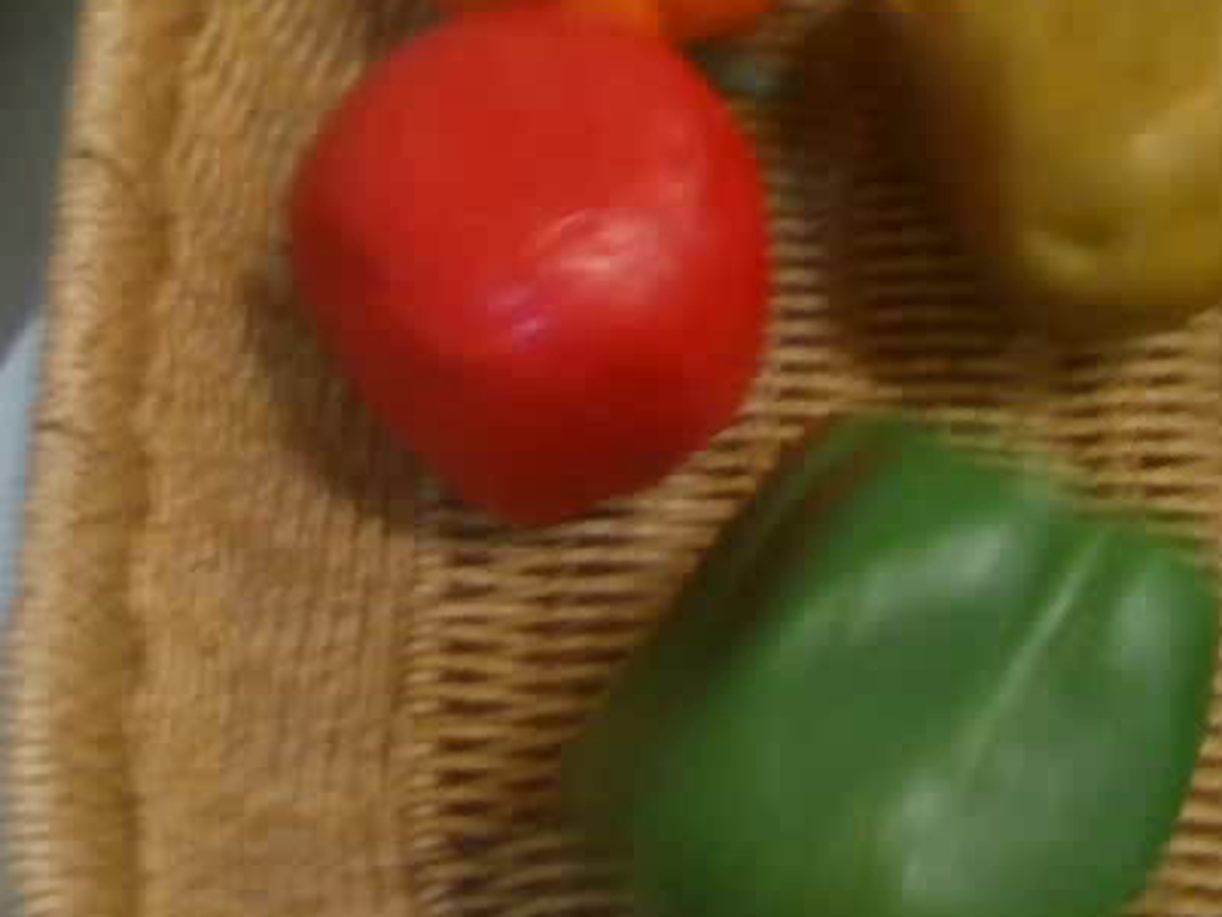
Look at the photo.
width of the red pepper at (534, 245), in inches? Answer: ~2.7 inches.
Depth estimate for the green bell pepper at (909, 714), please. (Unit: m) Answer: ~0.233 metres.
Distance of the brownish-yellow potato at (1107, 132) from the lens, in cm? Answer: ~27.8 centimetres.
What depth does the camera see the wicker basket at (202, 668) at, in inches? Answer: ~11.3 inches.
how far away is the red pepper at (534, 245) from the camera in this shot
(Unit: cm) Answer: ~26.3 centimetres.
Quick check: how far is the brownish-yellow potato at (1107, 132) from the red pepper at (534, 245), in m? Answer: ~0.090 metres.
